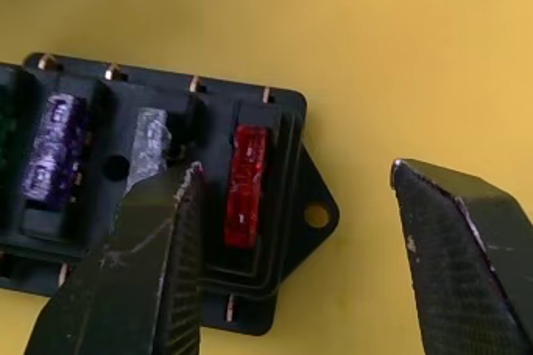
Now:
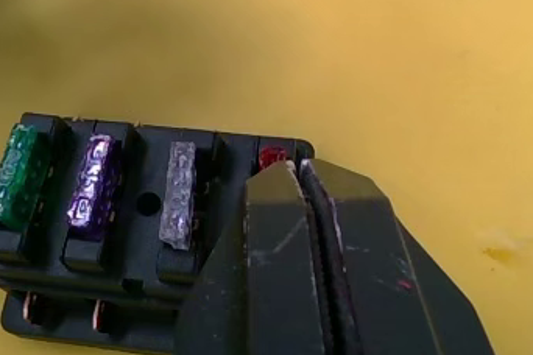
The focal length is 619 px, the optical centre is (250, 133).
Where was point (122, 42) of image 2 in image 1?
out of view
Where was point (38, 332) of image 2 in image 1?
[6, 284]
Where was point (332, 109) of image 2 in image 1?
[334, 55]
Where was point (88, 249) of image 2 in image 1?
[47, 221]
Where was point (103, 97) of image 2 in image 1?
[80, 26]
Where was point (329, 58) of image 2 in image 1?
out of view
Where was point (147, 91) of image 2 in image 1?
[128, 21]
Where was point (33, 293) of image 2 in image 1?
out of view
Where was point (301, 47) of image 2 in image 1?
out of view
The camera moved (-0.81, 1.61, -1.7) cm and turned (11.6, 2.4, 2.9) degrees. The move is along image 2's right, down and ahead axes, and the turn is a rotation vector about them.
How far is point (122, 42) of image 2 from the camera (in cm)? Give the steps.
In image 1: out of view, so can't triangulate
Depth by eye ≈ 16.9 cm
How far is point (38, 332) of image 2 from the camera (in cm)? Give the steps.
In image 1: (6, 284)
Lens distortion: small
Corrected for the turn = (6, 284) rotated by (-11.6, -2.4, -2.9) degrees = (-33, 445)
Parallax in y = 445 - 332 = 113 px
Pixels from centre = 445 - 133 = 312 px
Depth = (focal length × move down - pixels from centre × move ahead) / parallax = (619 × 1.61 - 312 × (-1.7)) / 113 = (996.59 - (-530.4)) / 113 = 1526.99 / 113 = 13.5 cm
